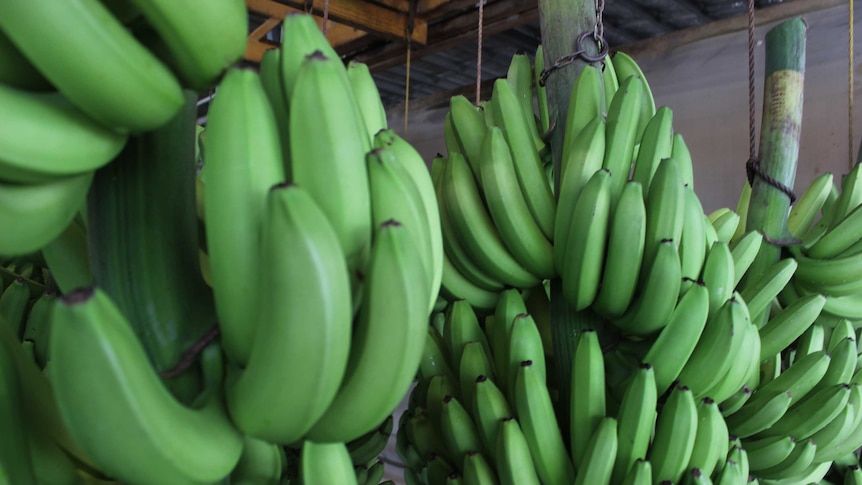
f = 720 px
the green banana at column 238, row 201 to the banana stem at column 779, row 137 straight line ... 88.1 centimetres.
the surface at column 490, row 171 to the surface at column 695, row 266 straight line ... 24.0 centimetres.
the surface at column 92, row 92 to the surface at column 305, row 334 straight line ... 16.9 centimetres.
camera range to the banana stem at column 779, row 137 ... 103.1 centimetres.
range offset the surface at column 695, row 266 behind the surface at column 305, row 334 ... 38.2 centimetres.
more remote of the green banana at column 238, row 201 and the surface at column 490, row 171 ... The surface at column 490, row 171.
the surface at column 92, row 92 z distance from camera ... 37.6 centimetres.
